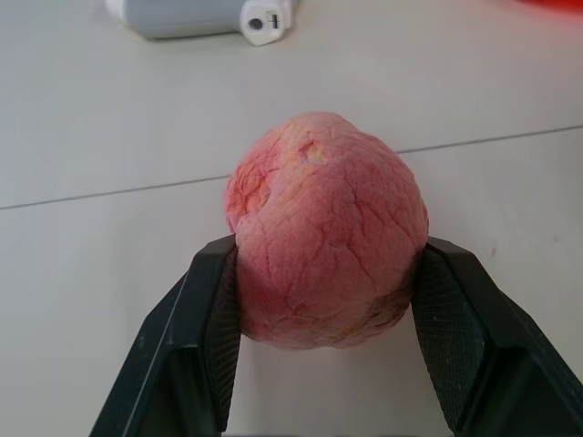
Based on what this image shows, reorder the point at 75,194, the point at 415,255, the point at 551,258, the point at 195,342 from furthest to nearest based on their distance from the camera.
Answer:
the point at 75,194 > the point at 551,258 > the point at 415,255 > the point at 195,342

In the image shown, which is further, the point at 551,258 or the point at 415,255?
the point at 551,258

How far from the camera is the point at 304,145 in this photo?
0.283ft

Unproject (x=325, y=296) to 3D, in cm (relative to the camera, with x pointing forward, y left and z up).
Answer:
(7.4, -0.7, -1.6)

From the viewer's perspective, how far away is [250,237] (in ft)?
0.261

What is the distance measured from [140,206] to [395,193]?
117 mm

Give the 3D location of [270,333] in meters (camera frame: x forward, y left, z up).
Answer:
(0.080, 0.005, -0.025)

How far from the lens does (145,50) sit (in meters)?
0.239

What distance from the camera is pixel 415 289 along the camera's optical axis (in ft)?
0.289

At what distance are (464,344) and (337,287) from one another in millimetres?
26

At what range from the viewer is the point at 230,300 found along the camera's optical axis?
75 millimetres

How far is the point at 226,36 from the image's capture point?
0.793 ft

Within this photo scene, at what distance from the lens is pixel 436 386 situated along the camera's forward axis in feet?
0.249

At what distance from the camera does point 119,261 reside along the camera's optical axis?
0.139 m

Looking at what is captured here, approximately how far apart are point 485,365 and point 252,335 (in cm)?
4.7

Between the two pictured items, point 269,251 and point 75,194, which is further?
point 75,194

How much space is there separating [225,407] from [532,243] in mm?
124

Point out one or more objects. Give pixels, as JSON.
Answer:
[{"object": "pale bench", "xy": [110, 127]}]
